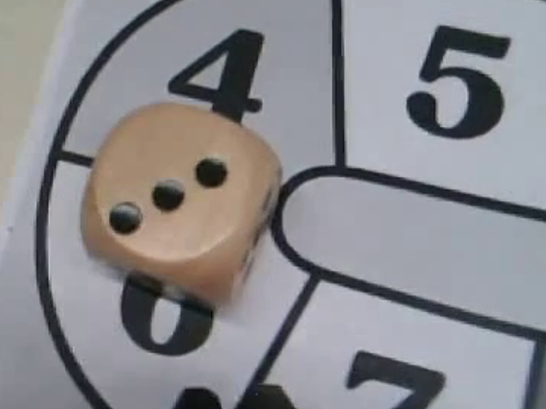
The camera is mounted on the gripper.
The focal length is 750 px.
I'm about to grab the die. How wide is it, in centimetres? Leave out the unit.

3.1

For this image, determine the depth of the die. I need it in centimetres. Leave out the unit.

12.3

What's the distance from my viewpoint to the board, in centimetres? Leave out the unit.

14.6

